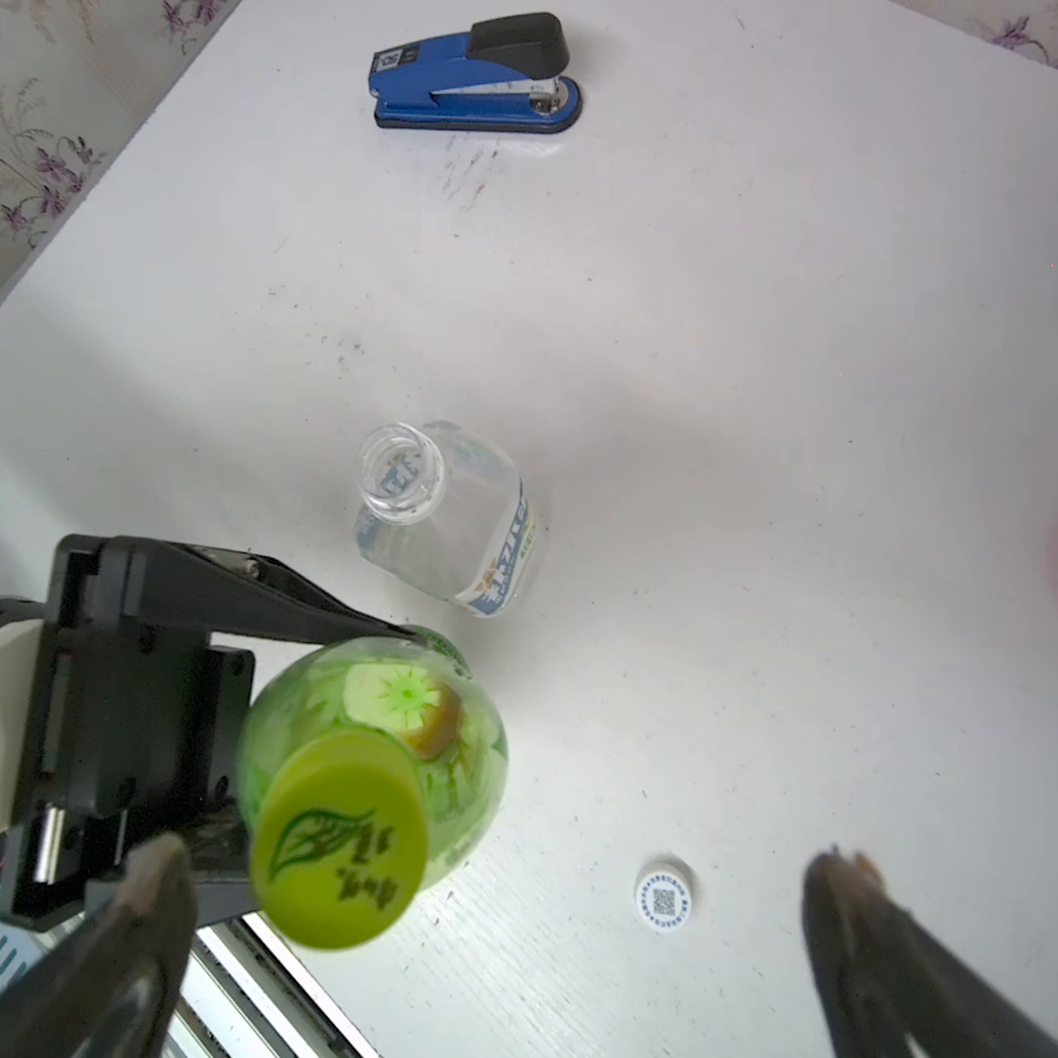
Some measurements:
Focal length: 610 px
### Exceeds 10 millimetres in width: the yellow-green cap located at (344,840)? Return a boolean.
true

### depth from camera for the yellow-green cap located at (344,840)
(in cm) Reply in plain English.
The yellow-green cap located at (344,840) has a depth from the camera of 10.1 centimetres.

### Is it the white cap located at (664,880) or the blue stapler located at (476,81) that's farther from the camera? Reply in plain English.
In this photo, of the white cap located at (664,880) and the blue stapler located at (476,81), the more distant one is the blue stapler.

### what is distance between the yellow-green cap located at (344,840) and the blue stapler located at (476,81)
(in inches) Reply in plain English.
Measured point to point, the yellow-green cap located at (344,840) and the blue stapler located at (476,81) are 18.5 inches apart.

